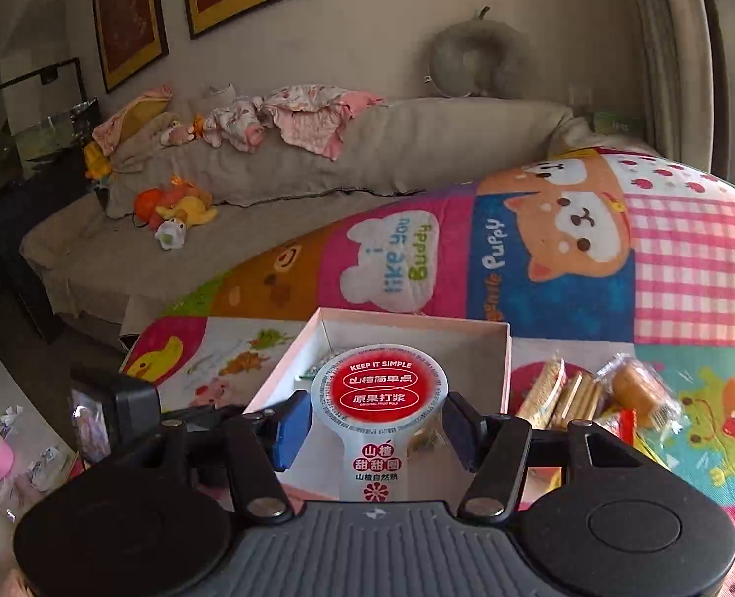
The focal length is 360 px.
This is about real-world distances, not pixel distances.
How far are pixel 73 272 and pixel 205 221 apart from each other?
0.638m

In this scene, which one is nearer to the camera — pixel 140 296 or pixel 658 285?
pixel 658 285

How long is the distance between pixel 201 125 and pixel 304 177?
2.078ft

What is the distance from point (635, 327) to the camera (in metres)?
0.328

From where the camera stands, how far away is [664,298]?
0.314m

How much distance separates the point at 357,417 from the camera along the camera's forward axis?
12.1cm

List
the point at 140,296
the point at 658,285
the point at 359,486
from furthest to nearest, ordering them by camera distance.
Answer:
the point at 140,296 → the point at 658,285 → the point at 359,486

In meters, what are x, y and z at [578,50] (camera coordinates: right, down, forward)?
(0.633, -0.765, 0.799)

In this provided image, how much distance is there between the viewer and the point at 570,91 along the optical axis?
0.885 metres

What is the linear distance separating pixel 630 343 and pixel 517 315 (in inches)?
5.45

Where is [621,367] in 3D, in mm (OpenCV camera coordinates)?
(235, 62, 279)

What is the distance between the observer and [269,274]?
534 mm

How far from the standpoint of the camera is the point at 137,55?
1.388 meters

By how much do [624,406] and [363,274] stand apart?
33.7 centimetres

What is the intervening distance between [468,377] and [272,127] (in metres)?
1.100

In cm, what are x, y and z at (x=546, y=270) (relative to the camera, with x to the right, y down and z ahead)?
(19.9, -3.3, 37.7)

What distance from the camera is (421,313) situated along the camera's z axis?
17.08 inches

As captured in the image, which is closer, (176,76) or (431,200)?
(431,200)

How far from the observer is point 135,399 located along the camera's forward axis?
0.158 m

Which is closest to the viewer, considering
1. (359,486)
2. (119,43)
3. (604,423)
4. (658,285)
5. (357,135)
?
(359,486)

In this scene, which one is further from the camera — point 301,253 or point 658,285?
point 301,253

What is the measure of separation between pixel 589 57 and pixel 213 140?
4.401 feet

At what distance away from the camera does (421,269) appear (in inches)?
17.31
